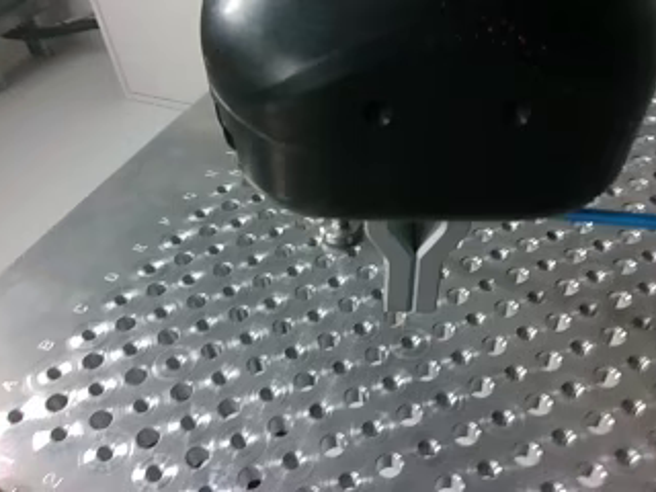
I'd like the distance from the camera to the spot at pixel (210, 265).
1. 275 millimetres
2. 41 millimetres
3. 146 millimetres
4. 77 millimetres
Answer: 1. 275 millimetres
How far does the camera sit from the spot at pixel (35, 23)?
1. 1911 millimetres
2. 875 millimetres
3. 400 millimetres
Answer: 1. 1911 millimetres
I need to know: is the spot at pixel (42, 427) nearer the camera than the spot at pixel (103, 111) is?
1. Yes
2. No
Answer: 1. Yes
